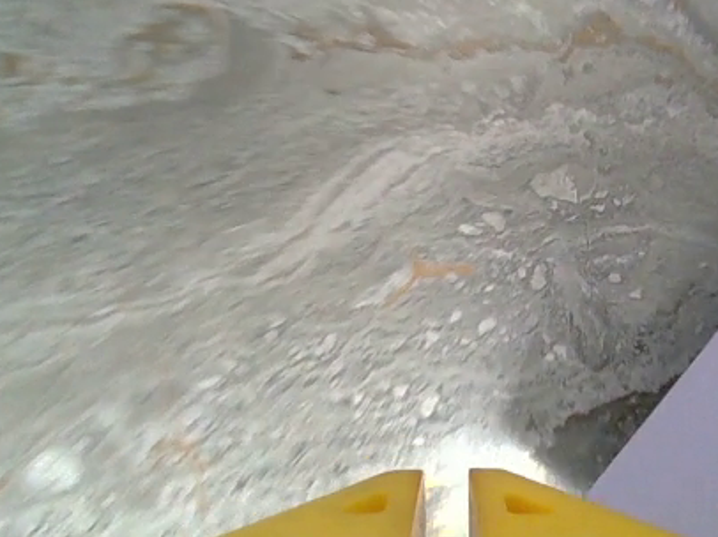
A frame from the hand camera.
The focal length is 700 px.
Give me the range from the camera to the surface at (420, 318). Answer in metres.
~0.155 metres
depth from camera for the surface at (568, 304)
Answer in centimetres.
~15.6 centimetres
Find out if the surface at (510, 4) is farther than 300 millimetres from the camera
no
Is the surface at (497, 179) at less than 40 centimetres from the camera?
yes
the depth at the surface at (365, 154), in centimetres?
~14.6 centimetres
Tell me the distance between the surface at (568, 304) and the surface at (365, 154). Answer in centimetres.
~5.8 centimetres
